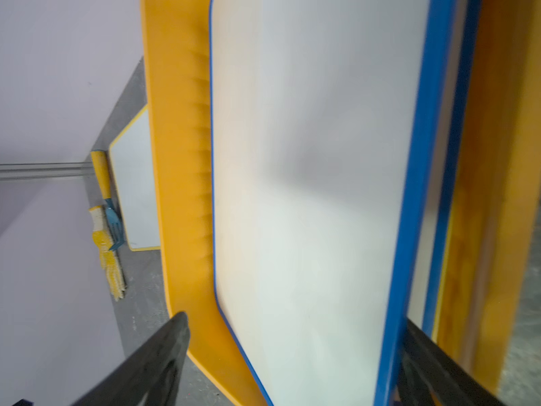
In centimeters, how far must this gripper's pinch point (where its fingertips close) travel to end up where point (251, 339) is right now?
12.1

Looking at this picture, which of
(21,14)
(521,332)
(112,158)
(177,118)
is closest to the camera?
(521,332)

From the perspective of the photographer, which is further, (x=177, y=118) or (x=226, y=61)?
(x=177, y=118)

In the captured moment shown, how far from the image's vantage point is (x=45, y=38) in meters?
0.31

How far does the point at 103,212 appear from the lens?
1.961ft

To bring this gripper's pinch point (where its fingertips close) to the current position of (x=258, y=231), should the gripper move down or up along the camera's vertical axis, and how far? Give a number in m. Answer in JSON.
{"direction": "up", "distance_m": 0.028}

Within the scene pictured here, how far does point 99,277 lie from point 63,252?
0.11 m

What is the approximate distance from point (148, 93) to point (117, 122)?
0.33 metres

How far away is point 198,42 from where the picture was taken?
209 millimetres

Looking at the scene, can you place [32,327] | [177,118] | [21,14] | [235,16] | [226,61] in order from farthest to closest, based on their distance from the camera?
[32,327] > [21,14] > [177,118] > [226,61] > [235,16]

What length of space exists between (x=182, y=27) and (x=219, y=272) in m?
0.21

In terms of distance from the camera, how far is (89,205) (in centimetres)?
72.0

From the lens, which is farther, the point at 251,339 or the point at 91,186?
the point at 91,186

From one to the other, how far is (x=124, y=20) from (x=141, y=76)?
0.07 meters

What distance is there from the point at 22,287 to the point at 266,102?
796mm

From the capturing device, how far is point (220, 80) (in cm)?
20.1

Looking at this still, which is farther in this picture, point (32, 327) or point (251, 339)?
point (32, 327)

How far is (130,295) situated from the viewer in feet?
1.82

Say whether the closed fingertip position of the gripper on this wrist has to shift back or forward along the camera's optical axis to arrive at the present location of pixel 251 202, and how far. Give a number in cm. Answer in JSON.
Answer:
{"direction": "forward", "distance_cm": 8.9}

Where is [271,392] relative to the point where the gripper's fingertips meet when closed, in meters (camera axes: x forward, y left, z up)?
(0.076, 0.006, -0.083)

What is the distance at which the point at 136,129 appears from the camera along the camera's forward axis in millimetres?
399

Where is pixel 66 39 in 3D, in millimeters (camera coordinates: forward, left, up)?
(319, 270, 204)

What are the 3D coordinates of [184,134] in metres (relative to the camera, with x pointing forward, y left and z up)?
(0.219, 0.080, 0.060)

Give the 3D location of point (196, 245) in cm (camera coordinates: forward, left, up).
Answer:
(24.3, 7.5, -4.0)

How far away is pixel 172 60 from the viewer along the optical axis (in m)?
0.20

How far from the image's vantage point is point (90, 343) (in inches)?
26.15

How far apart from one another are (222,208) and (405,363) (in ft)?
0.58
